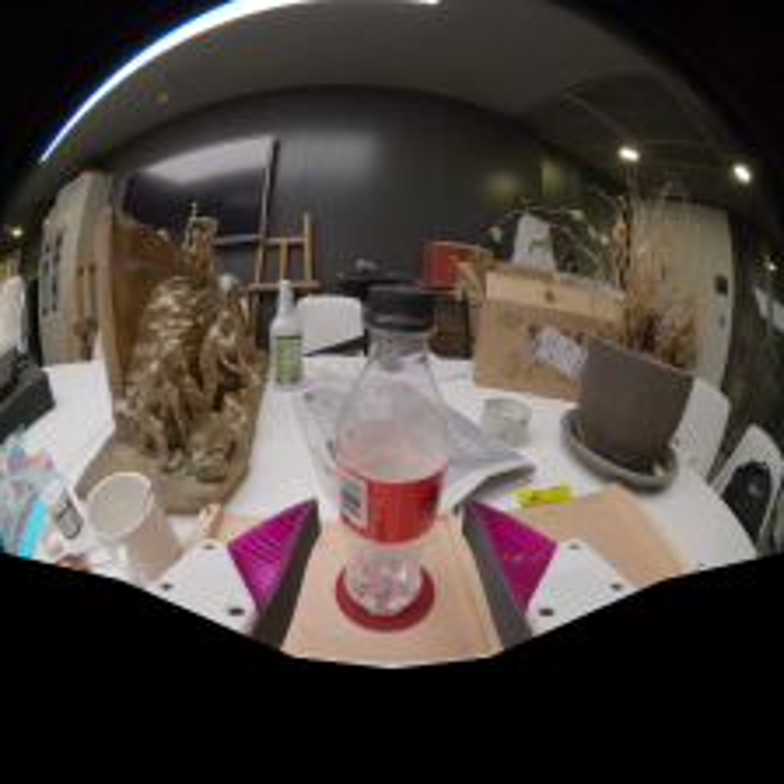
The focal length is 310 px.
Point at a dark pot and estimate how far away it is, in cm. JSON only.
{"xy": [631, 407], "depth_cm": 33.8}
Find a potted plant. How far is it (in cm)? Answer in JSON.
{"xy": [638, 379], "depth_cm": 32.1}
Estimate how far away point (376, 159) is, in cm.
180.2
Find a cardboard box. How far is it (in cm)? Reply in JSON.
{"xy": [516, 313], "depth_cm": 62.7}
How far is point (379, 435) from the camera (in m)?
0.138
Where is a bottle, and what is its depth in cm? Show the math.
Pixel: (393, 425)
Edge pixels: (337, 451), (446, 451)
Apparent size = 446 − 337 = 109 px
Real size ≈ 5.3 cm
Distance = focal length × real size / apparent size = 310 × 5.3 / 109 = 15.1 cm
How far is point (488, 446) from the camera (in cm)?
43.3
